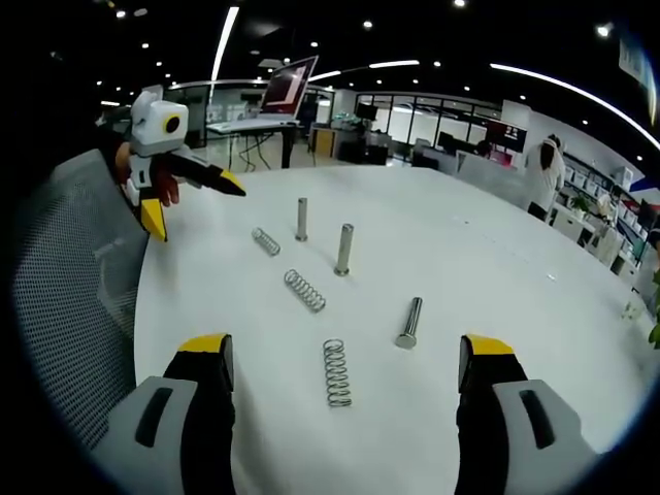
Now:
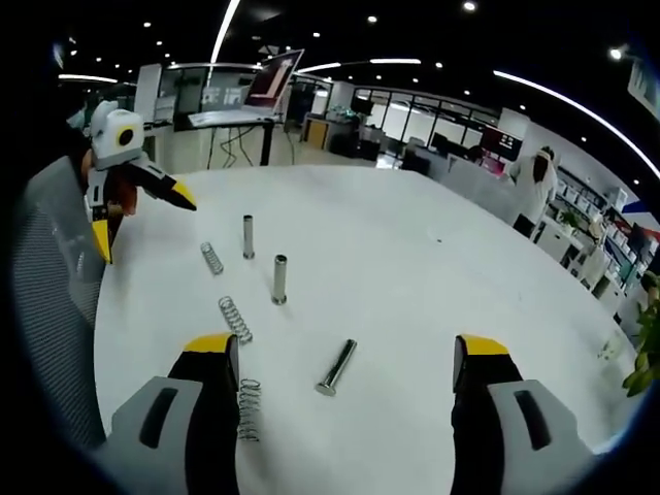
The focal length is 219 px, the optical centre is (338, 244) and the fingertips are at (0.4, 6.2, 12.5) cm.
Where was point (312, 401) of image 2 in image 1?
[394, 355]
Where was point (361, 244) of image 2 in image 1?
[400, 227]
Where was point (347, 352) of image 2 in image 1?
[415, 307]
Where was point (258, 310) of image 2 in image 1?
[325, 281]
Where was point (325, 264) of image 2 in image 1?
[373, 243]
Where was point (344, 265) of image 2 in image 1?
[391, 243]
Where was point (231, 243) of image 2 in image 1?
[281, 229]
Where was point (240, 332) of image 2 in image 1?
[314, 300]
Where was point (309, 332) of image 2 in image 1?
[377, 295]
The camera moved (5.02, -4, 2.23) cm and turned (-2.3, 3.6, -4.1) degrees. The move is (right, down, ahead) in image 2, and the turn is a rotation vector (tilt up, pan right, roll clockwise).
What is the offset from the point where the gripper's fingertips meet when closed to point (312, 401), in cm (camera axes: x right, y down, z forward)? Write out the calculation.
Same point in image 1: (394, 355)
Lens distortion: too large to triangulate
Estimated depth ≈ 14.2 cm
Right of the camera ≈ -2.1 cm
Down from the camera ≈ 12.7 cm
Offset = (right, down, depth) - fingertips = (-2.1, 12.7, 14.2) - (0.4, 6.2, 12.5) = (-2.5, 6.5, 1.7) cm
Between the fingers? no
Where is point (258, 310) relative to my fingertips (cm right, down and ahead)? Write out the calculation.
Same point in image 1: (325, 281)
Lens distortion: too large to triangulate
Estimated depth ≈ 20.9 cm
Right of the camera ≈ -8.4 cm
Down from the camera ≈ 6.9 cm
Offset = (right, down, depth) - fingertips = (-8.4, 6.9, 20.9) - (0.4, 6.2, 12.5) = (-8.8, 0.7, 8.4) cm
Between the fingers? no
